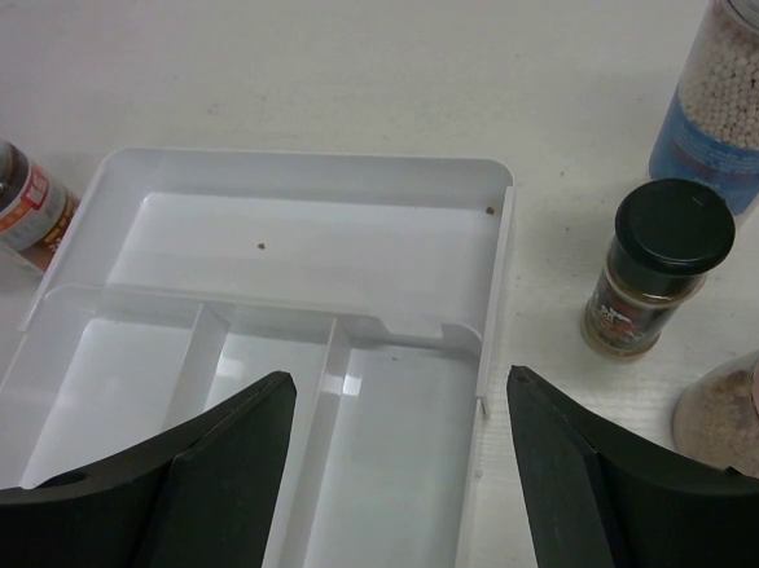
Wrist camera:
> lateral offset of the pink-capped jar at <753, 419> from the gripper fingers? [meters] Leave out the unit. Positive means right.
0.128
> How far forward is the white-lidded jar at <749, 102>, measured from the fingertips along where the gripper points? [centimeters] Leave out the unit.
10.3
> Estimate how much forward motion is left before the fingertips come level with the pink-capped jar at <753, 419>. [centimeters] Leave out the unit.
0.7
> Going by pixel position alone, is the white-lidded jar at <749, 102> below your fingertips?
no
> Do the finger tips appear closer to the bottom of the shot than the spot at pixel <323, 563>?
no
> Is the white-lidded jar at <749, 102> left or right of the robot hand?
right
